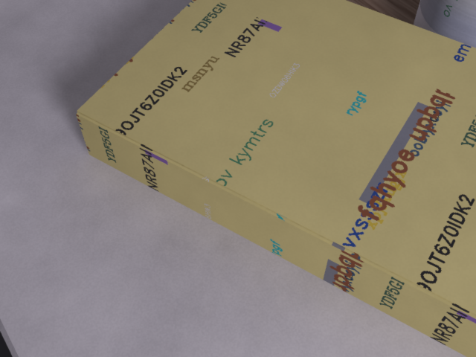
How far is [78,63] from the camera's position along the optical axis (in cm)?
29.6

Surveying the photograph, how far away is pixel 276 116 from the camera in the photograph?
0.238 meters

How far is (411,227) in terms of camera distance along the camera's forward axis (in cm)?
20.8

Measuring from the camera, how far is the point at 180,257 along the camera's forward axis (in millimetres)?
233

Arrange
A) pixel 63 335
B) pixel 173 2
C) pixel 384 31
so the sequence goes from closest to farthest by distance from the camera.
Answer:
pixel 63 335, pixel 384 31, pixel 173 2

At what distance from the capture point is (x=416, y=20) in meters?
0.304

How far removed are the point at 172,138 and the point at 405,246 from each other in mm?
95

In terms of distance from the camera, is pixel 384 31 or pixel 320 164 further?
pixel 384 31

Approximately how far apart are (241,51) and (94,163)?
0.080 metres

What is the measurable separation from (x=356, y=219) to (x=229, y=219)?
0.050 meters

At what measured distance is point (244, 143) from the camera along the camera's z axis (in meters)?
0.230

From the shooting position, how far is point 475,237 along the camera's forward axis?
0.205 m

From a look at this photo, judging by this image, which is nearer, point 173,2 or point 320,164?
point 320,164

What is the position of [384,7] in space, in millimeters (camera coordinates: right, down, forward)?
(78, -91, 320)

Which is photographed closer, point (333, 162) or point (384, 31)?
point (333, 162)

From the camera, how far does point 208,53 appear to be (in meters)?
0.260

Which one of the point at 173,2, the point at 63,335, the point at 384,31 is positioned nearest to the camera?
the point at 63,335

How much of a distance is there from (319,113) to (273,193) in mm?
43

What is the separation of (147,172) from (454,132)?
122mm

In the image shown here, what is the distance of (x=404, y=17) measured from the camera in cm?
31.5

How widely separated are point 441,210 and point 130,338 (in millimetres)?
119

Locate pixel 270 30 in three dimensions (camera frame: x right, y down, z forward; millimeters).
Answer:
(14, -66, 268)

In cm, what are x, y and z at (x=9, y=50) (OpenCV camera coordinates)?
(-11.5, -6.4, 30.2)
